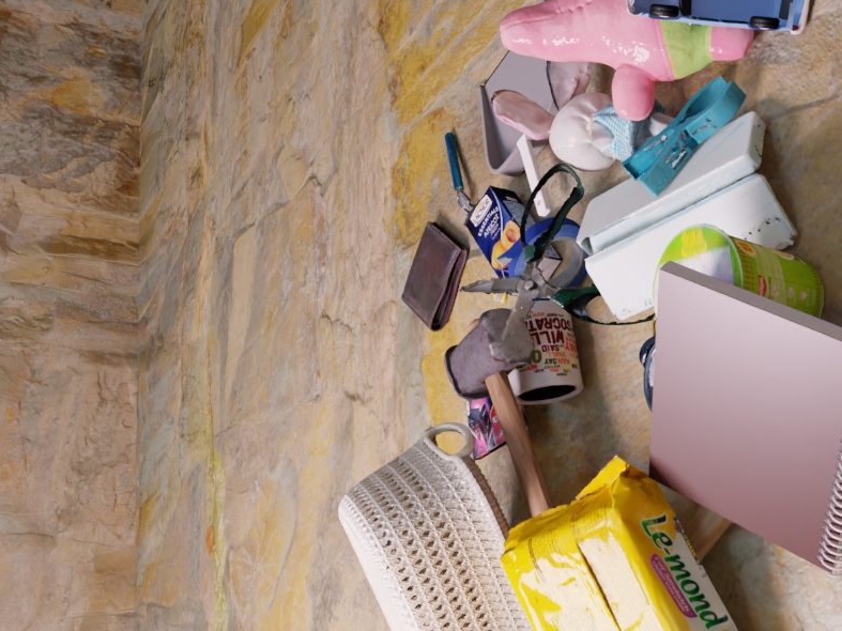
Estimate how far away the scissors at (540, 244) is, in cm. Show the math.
Opposite edges: (556, 164), (639, 324)
Actual size parallel to the image plane ≈ 17.5 cm
Size in the image = √((639 − 556)² + (324 − 164)²) = 180 px
Focal length ≈ 980 px
Distance from the camera = focal length × actual size ÷ size in the image = 980 × 17.5 ÷ 180 = 95.3 cm
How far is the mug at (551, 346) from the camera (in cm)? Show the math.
Opposite edges: (544, 300), (544, 404)
Actual size parallel to the image plane ≈ 11.0 cm
Size in the image = 404 − 300 = 104 px
Distance from the camera = focal length × actual size ÷ size in the image = 980 × 11.0 ÷ 104 = 103.7 cm
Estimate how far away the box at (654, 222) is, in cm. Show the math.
Opposite edges: (586, 265), (769, 181)
Actual size parallel to the image plane ≈ 17.8 cm
Size in the image = √((769 − 586)² + (265 − 181)²) = 201 px
Distance from the camera = focal length × actual size ÷ size in the image = 980 × 17.8 ÷ 201 = 86.8 cm
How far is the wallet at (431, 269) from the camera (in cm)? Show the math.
Opposite edges: (449, 234), (420, 320)
Actual size parallel to the image plane ≈ 11.8 cm
Size in the image = √((449 − 420)² + (320 − 234)²) = 91 px
Distance from the camera = focal length × actual size ÷ size in the image = 980 × 11.8 ÷ 91 = 127.1 cm
